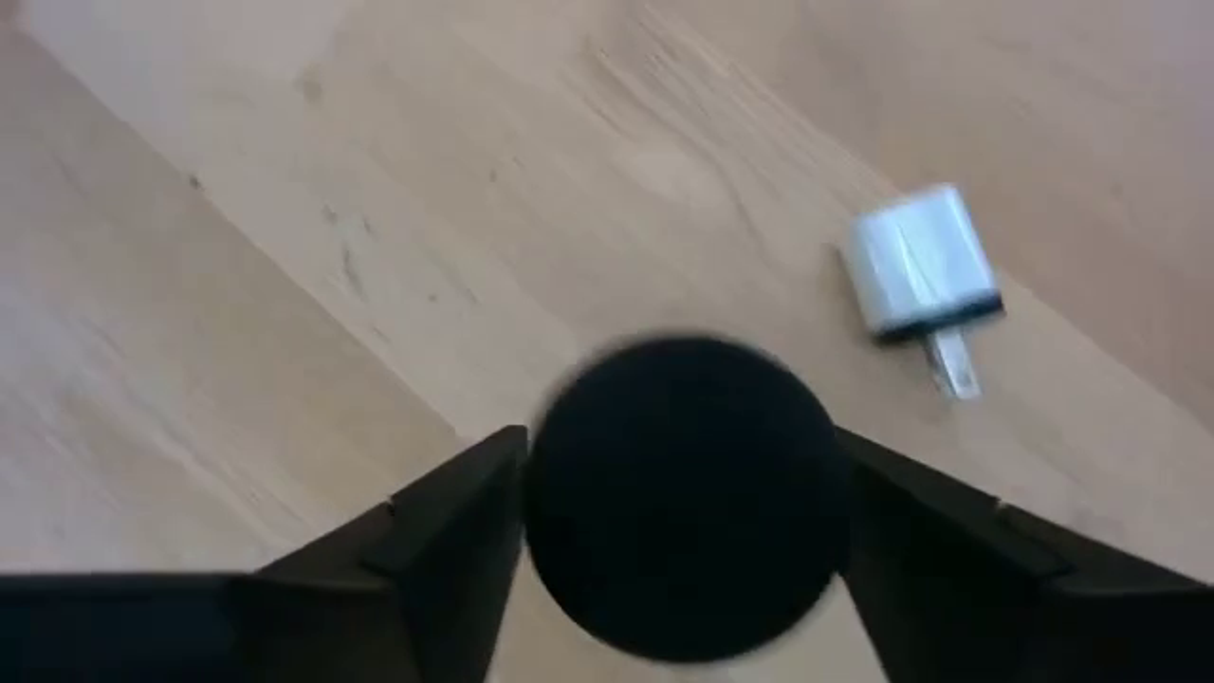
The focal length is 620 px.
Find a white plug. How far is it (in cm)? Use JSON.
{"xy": [913, 253], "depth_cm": 14.8}
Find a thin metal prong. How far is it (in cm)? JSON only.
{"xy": [945, 342], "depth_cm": 15.4}
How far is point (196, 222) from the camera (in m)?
0.202
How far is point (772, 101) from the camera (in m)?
0.181
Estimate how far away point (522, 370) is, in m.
0.187
